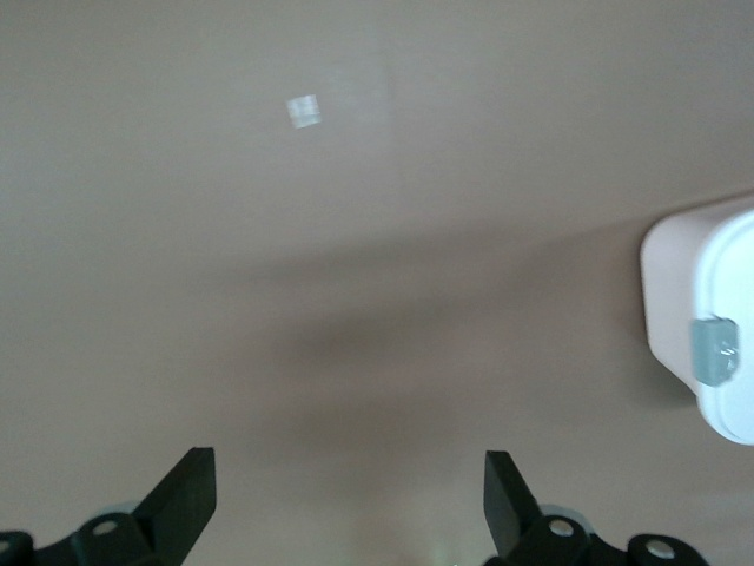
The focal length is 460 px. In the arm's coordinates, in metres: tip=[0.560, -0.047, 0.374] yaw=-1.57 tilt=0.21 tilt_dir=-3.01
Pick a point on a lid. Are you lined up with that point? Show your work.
Lid: at (723, 285)
Spot straight below the gripper: (362, 246)
Offset right in the image ≈ 0.324 m
Offset up in the image ≈ -0.014 m
Image right, in the arm's axes = (cos(yaw), sin(yaw)) = (cos(-1.57), sin(-1.57)) = (0.001, -1.000)
Image up, in the arm's axes = (-sin(yaw), cos(yaw)) = (1.000, 0.001)
Move = offset right × image right + offset up × image up = 0.324 × (0.001, -1.000) + (-0.014) × (1.000, 0.001) = (-0.014, -0.324) m
New position = tip + move = (0.560, -0.047) + (-0.014, -0.324) = (0.546, -0.371) m
Distance to move = √((-0.014)² + (-0.324)²) = 0.324 m
Lined up (within 0.02 m)? 0.324 ≥ 0.02, so no
